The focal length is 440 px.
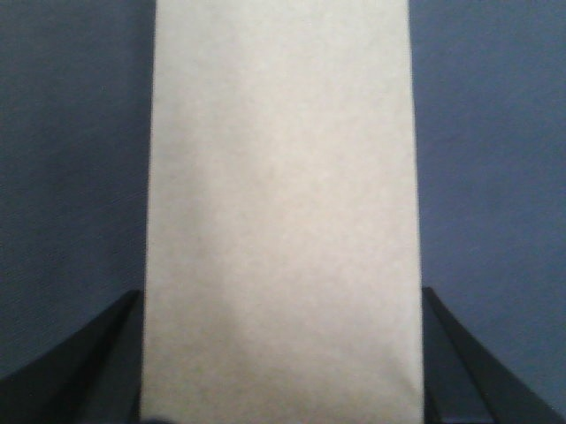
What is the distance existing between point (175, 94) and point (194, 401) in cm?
6.0

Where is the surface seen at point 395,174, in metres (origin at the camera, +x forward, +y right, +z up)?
(0.088, 0.024, 0.004)

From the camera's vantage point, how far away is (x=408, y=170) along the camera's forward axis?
0.289ft

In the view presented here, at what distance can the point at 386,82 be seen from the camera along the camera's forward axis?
0.296ft

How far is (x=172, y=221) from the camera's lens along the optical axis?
8.6cm

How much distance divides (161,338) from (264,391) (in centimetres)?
2.2

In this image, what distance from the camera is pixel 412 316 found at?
0.276ft

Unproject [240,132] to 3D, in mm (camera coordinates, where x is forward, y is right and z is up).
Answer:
(88, -7, 13)

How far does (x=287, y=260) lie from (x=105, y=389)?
42 millimetres

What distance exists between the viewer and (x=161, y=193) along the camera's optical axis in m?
0.088

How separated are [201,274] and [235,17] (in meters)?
0.053

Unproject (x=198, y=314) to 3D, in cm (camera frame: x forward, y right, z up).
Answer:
(8.4, -1.5, -2.3)

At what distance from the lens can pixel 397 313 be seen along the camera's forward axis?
84mm

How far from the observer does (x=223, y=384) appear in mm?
82

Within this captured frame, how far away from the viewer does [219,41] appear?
0.091 meters

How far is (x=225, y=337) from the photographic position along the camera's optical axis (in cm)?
8.3

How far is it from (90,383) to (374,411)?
5.1 cm

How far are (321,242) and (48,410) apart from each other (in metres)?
0.052
